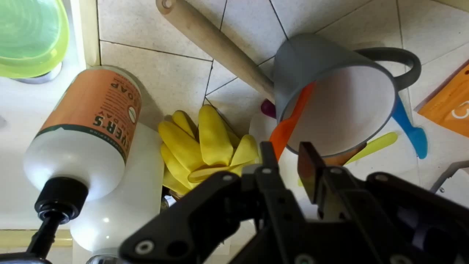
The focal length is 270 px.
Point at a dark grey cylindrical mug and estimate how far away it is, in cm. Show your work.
Location: (349, 108)
Endpoints: (332, 156), (350, 50)
Size in pixels = sqrt((350 - 332)^2 + (156 - 50)^2) = 108 px
Actual size: about 9.8 cm
Depth = focal length * actual size / size in pixels = 270 * 9.8 / 108 = 24.5 cm
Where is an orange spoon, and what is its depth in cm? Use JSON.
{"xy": [282, 132], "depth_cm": 20.8}
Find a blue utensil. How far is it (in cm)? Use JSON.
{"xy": [414, 132], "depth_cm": 38.3}
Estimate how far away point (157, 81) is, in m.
0.285
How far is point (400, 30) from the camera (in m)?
0.281
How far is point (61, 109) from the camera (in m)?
0.211
